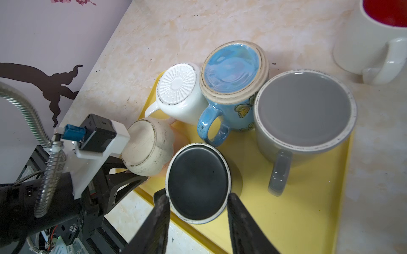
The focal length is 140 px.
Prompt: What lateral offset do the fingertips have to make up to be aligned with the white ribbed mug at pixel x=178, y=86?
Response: Estimate: 2.8 cm left.

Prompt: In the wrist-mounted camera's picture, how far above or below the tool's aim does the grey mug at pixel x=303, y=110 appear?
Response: About 3.8 cm up.

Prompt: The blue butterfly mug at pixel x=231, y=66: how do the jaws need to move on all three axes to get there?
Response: The fingertips need to go 4.3 cm right, 6.6 cm up and 11.8 cm forward.

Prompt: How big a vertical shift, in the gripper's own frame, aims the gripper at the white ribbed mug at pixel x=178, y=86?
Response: You need 3.0 cm up.

